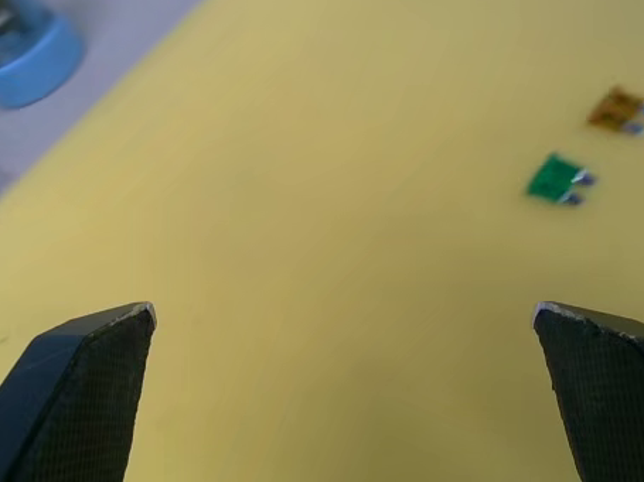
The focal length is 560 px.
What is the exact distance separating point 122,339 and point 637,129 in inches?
8.02

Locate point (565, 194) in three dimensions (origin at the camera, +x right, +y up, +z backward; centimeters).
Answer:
(8.6, 1.6, -20.6)

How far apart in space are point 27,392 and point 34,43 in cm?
38.5

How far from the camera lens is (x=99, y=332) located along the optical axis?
7.5cm

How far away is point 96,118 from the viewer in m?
0.332

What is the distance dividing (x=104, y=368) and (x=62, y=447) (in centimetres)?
1.4

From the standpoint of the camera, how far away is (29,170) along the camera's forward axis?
1.061 ft

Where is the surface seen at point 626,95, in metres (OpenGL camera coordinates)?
(0.115, 0.055, -0.224)

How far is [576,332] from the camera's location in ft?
0.294

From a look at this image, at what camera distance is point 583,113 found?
0.739 feet

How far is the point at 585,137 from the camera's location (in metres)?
0.219

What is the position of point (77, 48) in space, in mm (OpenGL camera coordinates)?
(-177, 139, -404)

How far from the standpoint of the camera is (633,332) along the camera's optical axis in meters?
0.078

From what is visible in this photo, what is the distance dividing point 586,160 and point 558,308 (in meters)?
0.134

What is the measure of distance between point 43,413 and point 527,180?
7.61 inches

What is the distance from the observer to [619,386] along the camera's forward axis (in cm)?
7.7

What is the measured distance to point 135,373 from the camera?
8.8 cm
